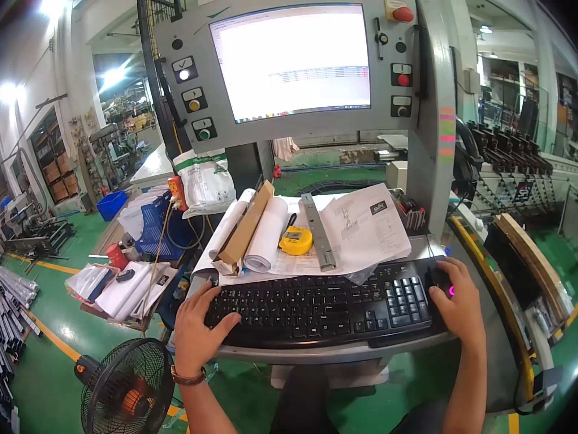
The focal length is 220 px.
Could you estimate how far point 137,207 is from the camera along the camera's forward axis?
87.6cm

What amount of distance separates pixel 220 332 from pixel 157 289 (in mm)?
684

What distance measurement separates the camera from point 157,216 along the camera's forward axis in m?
0.899

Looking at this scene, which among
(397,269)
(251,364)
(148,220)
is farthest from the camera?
(251,364)

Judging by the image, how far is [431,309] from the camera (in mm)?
310

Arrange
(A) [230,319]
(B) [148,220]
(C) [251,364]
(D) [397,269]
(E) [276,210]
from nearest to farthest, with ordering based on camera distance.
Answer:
(A) [230,319]
(D) [397,269]
(E) [276,210]
(B) [148,220]
(C) [251,364]

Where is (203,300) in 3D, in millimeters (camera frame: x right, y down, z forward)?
(-154, 152, 364)

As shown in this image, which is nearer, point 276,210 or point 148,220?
point 276,210

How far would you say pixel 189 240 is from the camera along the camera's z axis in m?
1.320

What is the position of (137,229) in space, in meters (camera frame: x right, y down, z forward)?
(-0.765, 0.059, 0.936)

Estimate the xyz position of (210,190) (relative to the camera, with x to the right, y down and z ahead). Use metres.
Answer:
(-0.291, -0.101, 0.792)

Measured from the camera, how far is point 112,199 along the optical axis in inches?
148.18

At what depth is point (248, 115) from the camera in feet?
1.655

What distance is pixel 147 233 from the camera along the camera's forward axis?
94.9cm

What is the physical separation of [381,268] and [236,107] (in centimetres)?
49.1

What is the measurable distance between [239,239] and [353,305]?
0.249 m

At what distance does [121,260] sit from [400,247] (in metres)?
1.237

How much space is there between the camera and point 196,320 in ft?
1.083

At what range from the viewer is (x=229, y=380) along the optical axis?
1073 mm

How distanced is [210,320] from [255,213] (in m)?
0.262

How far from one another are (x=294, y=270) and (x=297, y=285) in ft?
0.114

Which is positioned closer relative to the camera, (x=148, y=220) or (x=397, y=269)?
(x=397, y=269)
